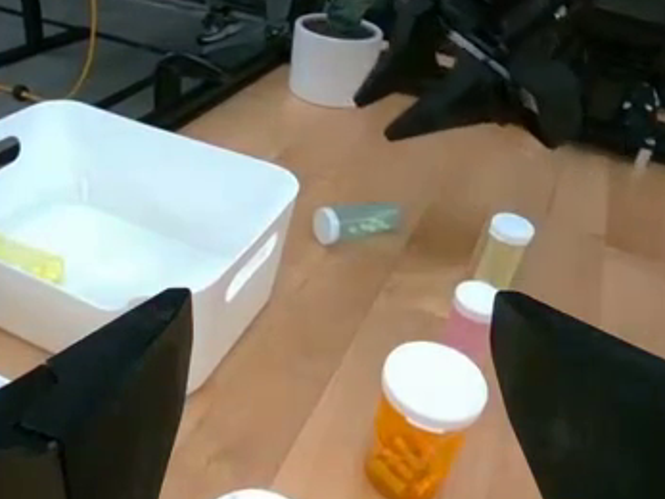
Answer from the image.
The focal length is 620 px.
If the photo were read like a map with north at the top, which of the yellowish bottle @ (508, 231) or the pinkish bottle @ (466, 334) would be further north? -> the yellowish bottle
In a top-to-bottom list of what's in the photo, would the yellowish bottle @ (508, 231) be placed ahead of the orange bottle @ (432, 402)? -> yes
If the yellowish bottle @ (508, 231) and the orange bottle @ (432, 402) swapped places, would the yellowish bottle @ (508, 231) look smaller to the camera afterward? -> no
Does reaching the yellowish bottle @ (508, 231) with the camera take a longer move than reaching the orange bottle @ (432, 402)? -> yes
